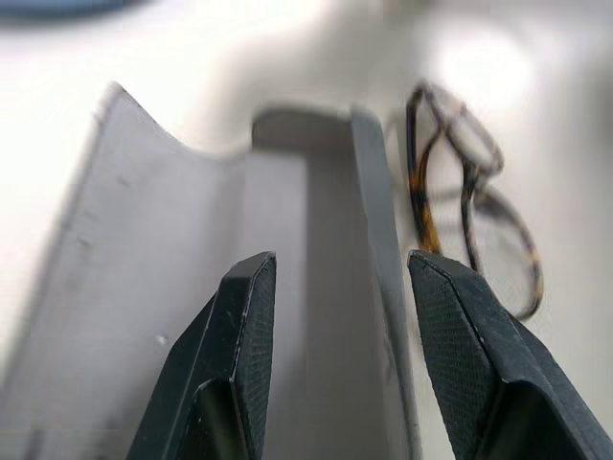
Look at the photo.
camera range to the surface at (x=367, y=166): 15.4 centimetres
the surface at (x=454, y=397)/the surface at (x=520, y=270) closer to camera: the surface at (x=454, y=397)
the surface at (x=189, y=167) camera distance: 18.3 centimetres
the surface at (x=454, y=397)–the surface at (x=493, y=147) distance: 16.1 centimetres
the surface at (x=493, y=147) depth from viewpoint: 19.6 centimetres
